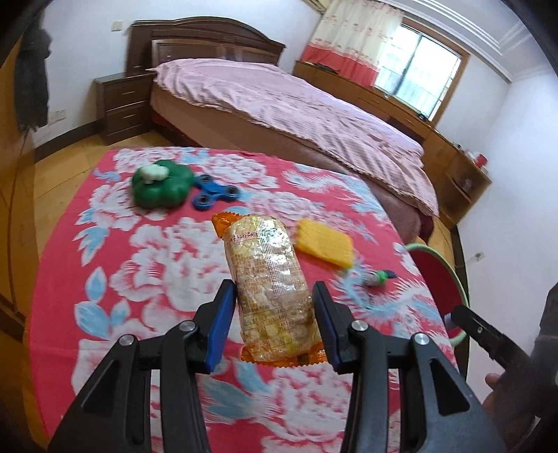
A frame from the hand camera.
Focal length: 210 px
When the snack packet at 278,321 is spotted after the green toy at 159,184 during a straight side-to-side glance across the photo, toward which side, left or right, is the glance moving?
=> right
Suppose the image is mirrored across its horizontal midline. Is the green toy then left or right of centre?
=> left
To tow the red cloth at 363,74 toward the nearer side edge of the picture, do you pull it right?
=> yes
If a function returns true when its first argument is farther from the camera, does `check(the green toy, the snack packet at 278,321)` return true?
=> yes
Does the yellow sponge fail to be nearer the camera than the snack packet at 278,321?
=> yes
